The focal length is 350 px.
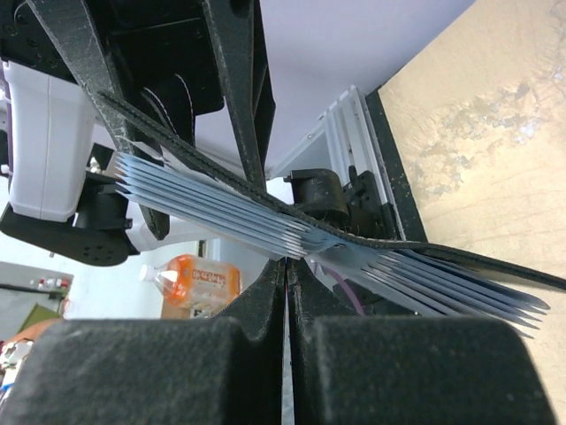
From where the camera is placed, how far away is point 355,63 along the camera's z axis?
0.606m

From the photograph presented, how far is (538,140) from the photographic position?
1.191 ft

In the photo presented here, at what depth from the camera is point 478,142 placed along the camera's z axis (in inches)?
16.49

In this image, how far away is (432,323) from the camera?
0.034m

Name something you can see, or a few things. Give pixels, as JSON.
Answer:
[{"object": "card holder", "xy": [443, 250]}]

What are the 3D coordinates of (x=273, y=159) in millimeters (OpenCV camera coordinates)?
(-35, -131, 795)

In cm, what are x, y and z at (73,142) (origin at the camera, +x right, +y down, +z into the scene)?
(-18.7, -6.5, 29.8)

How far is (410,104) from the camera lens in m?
0.527

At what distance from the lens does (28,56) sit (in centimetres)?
22.2

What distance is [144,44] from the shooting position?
156mm

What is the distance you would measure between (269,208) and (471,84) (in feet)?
1.451

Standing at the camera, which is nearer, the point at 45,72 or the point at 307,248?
the point at 307,248

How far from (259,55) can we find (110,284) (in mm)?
2713

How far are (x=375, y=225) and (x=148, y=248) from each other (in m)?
0.302

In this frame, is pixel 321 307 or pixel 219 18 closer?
pixel 321 307

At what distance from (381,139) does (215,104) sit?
16.51 inches

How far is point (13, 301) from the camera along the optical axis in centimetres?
218.9

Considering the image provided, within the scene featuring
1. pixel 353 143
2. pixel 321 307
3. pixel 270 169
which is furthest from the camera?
pixel 270 169
